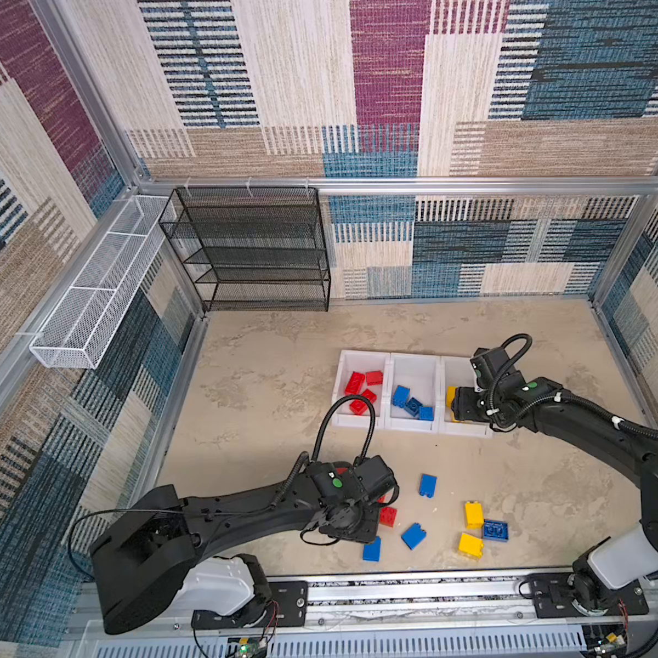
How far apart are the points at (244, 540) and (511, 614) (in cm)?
53.3
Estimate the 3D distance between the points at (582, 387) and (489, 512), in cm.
40.9
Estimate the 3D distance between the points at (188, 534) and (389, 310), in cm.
85.4
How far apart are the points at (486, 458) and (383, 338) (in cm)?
41.7
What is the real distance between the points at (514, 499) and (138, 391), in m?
0.870
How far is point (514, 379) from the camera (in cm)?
70.7
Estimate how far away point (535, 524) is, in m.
0.841
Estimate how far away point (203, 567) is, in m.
0.543
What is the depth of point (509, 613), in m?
0.747
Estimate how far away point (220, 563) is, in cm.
58.9
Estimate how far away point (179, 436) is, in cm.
97.5
